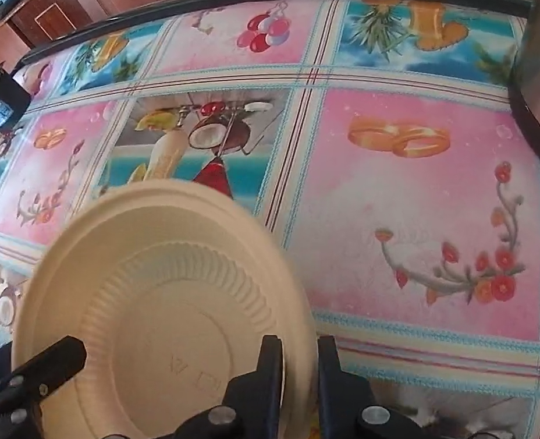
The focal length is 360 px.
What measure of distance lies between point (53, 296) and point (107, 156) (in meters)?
0.116

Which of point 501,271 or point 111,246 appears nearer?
point 501,271

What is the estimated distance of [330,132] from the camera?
187 mm

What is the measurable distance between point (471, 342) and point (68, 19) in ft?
4.738

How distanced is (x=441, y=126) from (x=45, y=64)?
437 millimetres

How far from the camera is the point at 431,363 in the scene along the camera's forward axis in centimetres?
12.6

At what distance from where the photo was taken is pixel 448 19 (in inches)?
7.98

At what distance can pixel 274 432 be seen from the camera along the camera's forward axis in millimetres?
74

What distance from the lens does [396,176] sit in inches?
6.51

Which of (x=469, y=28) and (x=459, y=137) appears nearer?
(x=459, y=137)

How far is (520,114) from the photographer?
5.95 inches

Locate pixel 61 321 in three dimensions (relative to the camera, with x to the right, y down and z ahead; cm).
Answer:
(-10.5, 4.7, 15.2)

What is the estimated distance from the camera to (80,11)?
1008mm

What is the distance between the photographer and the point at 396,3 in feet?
0.720

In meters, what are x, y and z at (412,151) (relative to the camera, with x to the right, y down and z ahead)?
(0.071, -0.035, 0.169)

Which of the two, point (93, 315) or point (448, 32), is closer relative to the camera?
point (93, 315)

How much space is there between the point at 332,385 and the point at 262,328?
0.057 meters

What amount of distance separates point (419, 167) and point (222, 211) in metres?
0.098

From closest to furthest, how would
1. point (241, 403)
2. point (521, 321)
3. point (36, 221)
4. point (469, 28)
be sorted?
point (241, 403), point (521, 321), point (469, 28), point (36, 221)

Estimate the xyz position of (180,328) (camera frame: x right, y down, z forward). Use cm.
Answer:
(-4.1, 4.8, 15.3)

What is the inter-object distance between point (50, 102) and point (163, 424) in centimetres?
32.6

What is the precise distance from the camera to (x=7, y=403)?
9.1 cm

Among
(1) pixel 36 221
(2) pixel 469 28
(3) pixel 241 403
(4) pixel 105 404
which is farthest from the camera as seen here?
(1) pixel 36 221
